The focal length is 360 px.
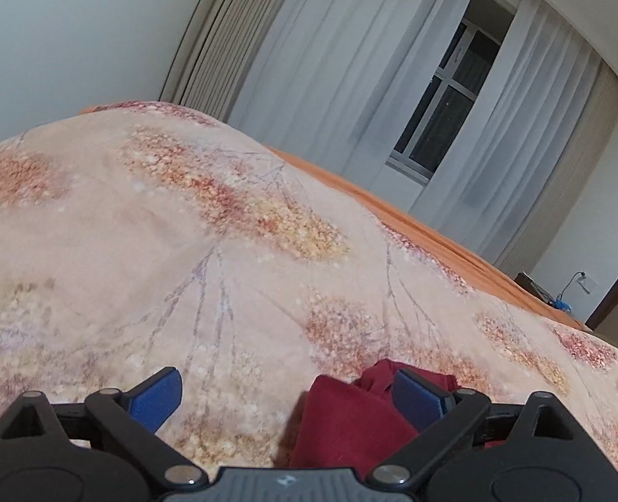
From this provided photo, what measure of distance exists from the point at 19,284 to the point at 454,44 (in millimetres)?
3507

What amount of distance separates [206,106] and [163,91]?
339mm

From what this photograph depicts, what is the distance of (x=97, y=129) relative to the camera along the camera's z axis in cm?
35.4

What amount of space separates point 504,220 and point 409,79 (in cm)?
131.0

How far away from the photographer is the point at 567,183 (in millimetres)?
2308

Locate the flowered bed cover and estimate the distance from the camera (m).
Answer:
(187,251), 0.293 m

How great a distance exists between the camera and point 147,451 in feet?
0.20

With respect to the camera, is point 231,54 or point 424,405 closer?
point 424,405

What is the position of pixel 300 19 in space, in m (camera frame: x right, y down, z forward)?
(-0.033, -1.583, 2.042)

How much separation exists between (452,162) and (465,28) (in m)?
1.48

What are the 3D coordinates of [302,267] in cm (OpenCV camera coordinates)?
(-0.6, 1.7, 36.1)

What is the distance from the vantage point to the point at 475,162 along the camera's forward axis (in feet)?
7.84

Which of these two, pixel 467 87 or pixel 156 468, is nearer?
pixel 156 468

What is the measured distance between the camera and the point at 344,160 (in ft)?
8.04

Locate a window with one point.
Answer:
(441, 112)

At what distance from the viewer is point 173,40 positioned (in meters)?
1.91

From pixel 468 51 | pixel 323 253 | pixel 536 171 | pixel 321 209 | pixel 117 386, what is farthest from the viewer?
pixel 468 51

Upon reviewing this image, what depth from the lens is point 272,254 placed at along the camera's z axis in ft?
1.14

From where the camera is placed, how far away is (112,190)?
29.3 centimetres
